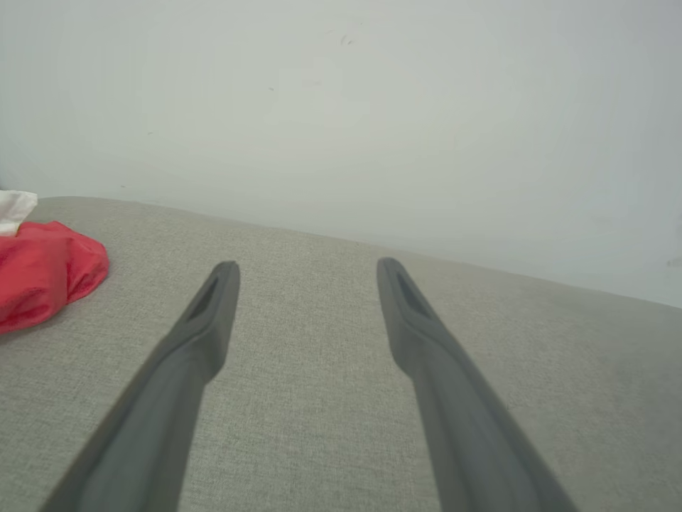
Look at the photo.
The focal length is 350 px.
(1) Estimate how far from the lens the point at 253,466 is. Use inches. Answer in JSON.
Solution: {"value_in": 8.3}
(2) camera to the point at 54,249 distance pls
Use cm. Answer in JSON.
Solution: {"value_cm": 27.4}
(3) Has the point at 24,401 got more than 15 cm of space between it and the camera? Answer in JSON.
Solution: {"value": true}
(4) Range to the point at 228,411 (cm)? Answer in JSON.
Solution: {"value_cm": 23.5}
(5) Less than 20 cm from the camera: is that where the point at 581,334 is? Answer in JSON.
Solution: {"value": false}
